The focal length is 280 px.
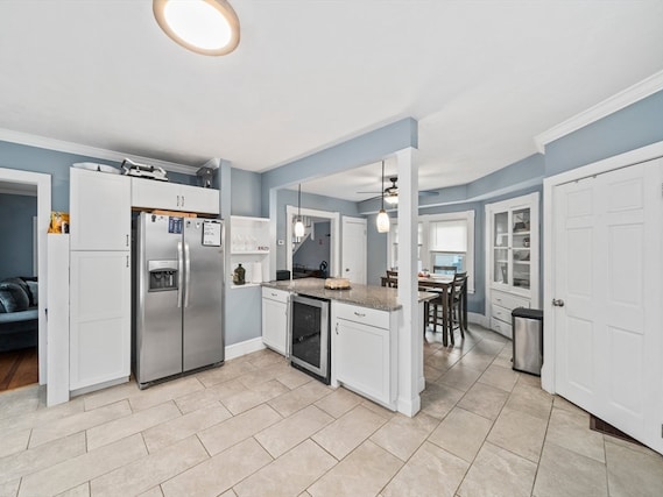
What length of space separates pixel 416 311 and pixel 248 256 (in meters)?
2.46

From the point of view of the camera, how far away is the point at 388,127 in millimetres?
2509

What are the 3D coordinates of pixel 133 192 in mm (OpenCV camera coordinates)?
(-2063, -580, 2742)

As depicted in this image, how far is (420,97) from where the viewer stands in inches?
82.2

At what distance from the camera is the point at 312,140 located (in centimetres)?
284

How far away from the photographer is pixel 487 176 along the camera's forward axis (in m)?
4.49

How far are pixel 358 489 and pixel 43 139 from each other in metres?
4.04

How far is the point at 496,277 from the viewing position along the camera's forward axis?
15.9 feet

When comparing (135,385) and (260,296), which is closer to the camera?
(135,385)

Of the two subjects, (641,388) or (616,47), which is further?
(641,388)

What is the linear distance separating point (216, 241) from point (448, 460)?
9.36 ft

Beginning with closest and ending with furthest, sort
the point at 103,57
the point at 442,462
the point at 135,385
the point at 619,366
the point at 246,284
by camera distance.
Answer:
the point at 103,57 < the point at 442,462 < the point at 619,366 < the point at 135,385 < the point at 246,284

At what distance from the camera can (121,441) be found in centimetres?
191

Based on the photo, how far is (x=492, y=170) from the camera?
423 centimetres

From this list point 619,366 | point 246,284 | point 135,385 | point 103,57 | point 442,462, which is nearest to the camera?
point 103,57

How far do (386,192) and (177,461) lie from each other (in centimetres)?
373

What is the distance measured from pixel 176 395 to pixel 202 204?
80.6 inches

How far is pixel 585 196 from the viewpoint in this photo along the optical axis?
2444mm

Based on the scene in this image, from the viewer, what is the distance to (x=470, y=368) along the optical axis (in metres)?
3.29

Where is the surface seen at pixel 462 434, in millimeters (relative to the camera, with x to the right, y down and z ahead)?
(970, 1401, 2130)

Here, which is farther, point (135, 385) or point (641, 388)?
point (135, 385)

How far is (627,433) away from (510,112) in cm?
261

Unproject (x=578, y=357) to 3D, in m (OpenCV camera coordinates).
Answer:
(2.14, 0.96, 2.53)
